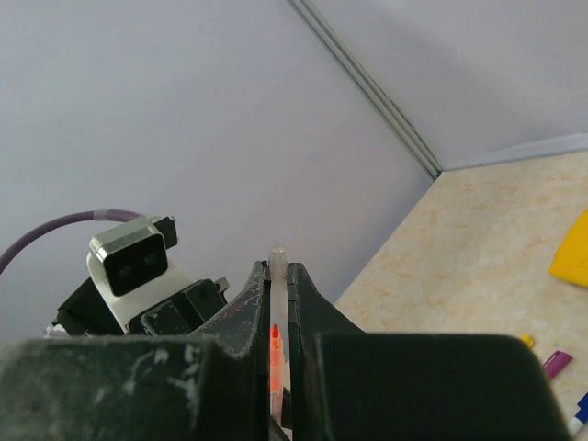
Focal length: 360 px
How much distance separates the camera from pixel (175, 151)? About 78.7 centimeters
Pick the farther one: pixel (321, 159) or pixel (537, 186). Pixel (321, 159)
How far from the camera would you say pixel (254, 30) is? About 83.8 centimeters
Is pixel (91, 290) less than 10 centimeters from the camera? Nope
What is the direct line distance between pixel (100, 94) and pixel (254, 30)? About 37.1 centimeters
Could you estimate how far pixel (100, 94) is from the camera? About 73.8 centimeters
